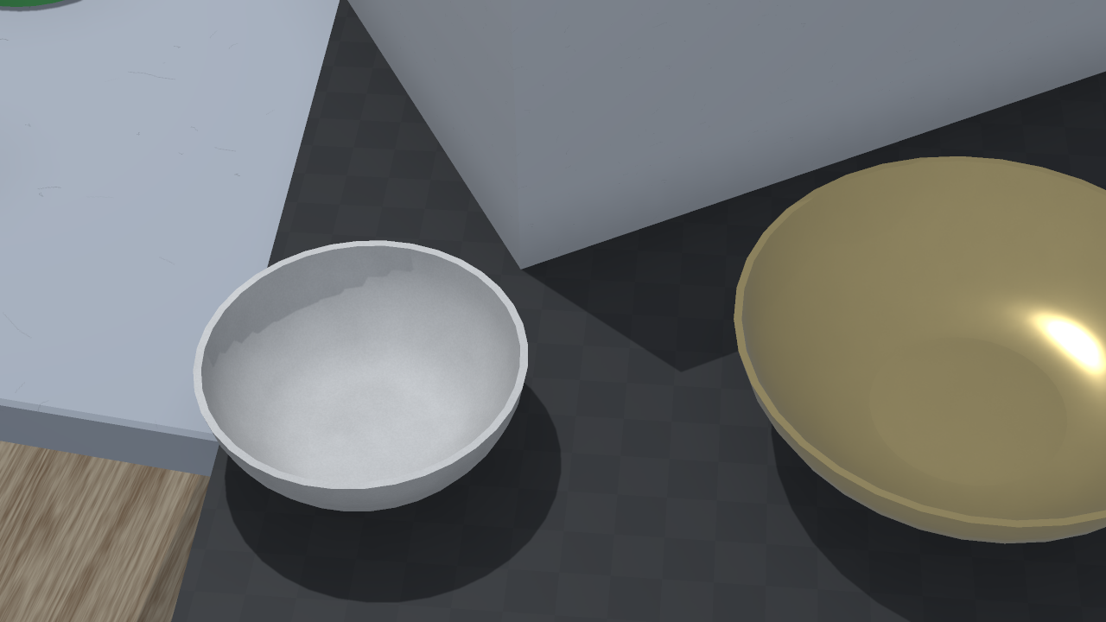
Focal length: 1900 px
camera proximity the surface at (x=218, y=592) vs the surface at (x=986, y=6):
the surface at (x=218, y=592)
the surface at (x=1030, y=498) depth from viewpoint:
71.9 centimeters
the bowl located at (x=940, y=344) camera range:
77.5 centimeters
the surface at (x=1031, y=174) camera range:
77.6 centimeters
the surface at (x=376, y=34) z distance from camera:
91.4 centimeters
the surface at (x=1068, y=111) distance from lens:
88.0 centimeters
